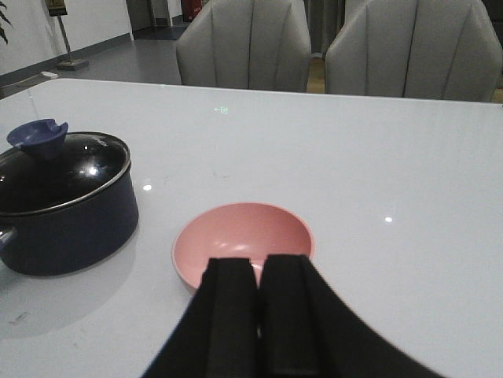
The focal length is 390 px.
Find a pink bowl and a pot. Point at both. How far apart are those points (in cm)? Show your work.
Pink bowl: at (250, 230), depth ≈ 42.6 cm
Pot: at (68, 209), depth ≈ 38.2 cm
Gap in the image plane ≈ 18.0 cm
Depth gap = 42.6 − 38.2 = 4.4 cm
Total distance = √(gap in the image plane² + depth gap²) = √(18.0² + 4.4²) = 18.5 cm
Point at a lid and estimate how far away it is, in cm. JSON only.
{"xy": [91, 161], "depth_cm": 43.9}
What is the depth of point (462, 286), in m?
0.386
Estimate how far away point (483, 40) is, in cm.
102.5
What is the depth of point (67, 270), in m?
0.424
